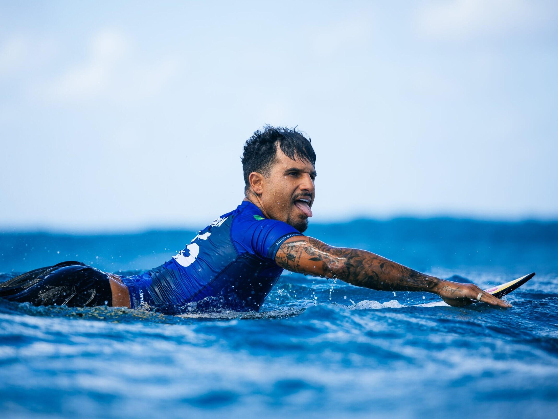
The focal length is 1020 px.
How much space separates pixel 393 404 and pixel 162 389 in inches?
42.5

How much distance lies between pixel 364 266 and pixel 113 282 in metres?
2.10

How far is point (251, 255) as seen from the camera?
7892mm

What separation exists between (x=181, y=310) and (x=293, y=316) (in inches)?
39.3

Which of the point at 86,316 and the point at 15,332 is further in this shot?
the point at 86,316

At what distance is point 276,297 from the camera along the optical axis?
12.5m

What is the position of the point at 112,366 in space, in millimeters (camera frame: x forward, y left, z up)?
(5250, 863, -813)

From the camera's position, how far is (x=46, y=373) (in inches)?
193

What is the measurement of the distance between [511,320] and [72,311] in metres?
3.43

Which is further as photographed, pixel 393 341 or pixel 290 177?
pixel 290 177

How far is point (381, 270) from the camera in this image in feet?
24.1

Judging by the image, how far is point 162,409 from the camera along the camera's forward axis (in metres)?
4.35

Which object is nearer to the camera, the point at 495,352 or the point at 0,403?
the point at 0,403

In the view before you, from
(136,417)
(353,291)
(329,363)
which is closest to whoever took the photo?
(136,417)

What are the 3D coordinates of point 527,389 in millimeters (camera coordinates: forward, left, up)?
(4825, -1171, -849)

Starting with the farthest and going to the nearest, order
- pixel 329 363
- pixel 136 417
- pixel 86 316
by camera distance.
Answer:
pixel 86 316 → pixel 329 363 → pixel 136 417

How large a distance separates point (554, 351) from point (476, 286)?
156cm

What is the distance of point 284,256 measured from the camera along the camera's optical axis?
7260mm

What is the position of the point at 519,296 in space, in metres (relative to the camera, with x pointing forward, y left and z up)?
(12.06, -2.83, -1.02)

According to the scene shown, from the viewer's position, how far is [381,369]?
5500mm

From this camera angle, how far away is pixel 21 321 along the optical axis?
667cm

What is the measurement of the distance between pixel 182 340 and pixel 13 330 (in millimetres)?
1045

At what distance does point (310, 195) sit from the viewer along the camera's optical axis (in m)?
8.87
